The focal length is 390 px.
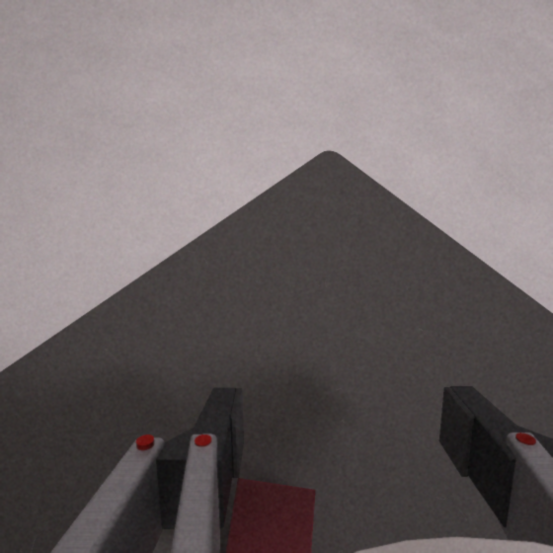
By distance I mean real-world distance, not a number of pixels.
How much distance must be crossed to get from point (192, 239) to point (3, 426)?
11.2cm

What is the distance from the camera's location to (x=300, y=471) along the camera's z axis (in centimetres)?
15.4

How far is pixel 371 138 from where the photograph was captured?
0.255 metres

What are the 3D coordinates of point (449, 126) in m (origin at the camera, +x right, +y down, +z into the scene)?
(0.119, -0.102, 0.268)

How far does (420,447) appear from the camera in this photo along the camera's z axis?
0.163 metres

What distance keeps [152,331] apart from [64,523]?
0.249ft

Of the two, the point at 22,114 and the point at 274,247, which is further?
the point at 22,114

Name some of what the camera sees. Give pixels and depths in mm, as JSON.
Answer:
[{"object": "cube", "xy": [271, 518], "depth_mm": 123}]

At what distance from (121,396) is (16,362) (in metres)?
0.047

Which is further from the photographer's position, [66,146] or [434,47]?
[434,47]

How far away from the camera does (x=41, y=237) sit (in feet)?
0.641

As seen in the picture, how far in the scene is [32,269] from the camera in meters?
0.186

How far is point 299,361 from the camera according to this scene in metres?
0.176

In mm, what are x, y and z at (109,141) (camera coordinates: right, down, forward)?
(-99, -80, 231)

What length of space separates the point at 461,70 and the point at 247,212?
8.68 inches

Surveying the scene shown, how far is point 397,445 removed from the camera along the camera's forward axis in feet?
0.533

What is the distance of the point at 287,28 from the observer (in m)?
0.309

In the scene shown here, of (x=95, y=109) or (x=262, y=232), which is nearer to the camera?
(x=262, y=232)
